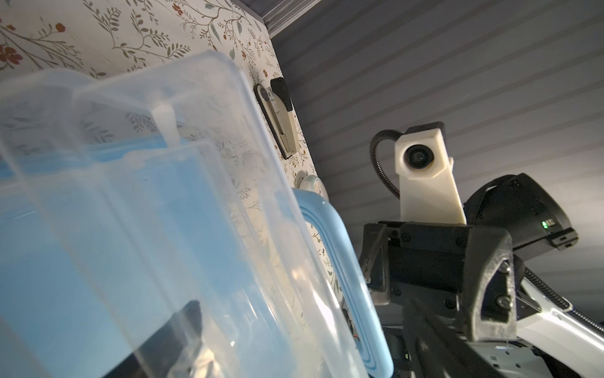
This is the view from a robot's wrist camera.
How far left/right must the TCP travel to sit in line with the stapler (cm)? left: 3.7 cm
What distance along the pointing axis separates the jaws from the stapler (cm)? 40.5 cm
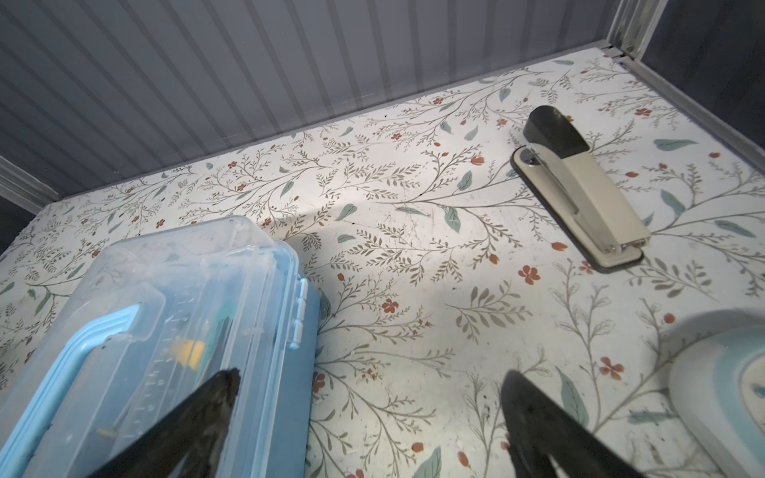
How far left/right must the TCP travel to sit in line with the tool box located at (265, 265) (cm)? left: 8.0 cm
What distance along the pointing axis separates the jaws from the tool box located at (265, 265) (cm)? 12.0 cm
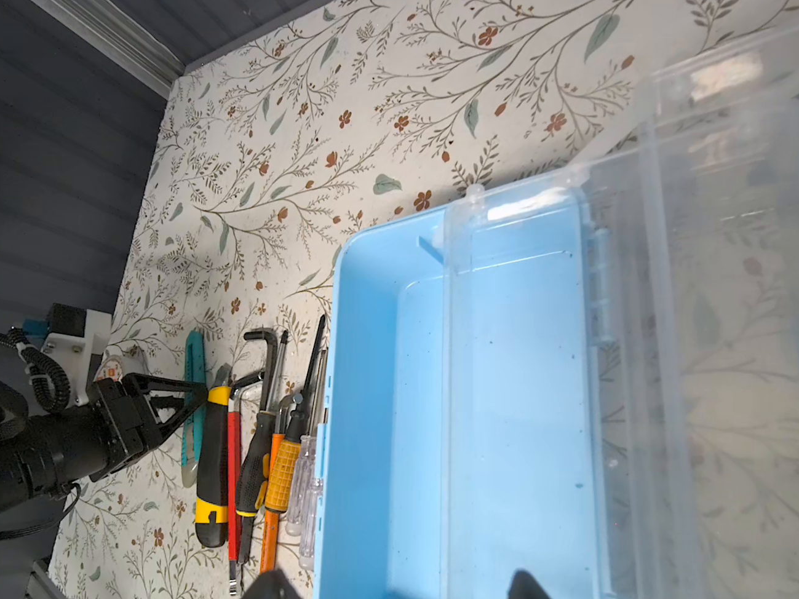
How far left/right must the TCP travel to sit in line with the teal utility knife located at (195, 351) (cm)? left: 21.7 cm
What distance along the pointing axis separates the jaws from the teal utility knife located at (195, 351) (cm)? 35.5 cm
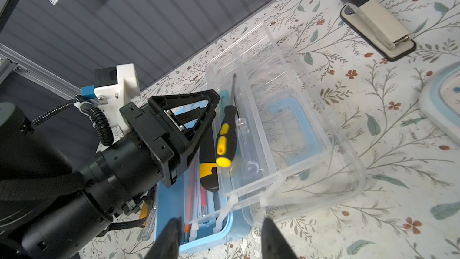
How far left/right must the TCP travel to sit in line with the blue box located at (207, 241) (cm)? left: 1.5 cm
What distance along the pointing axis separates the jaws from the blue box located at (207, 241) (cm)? 11.1 cm
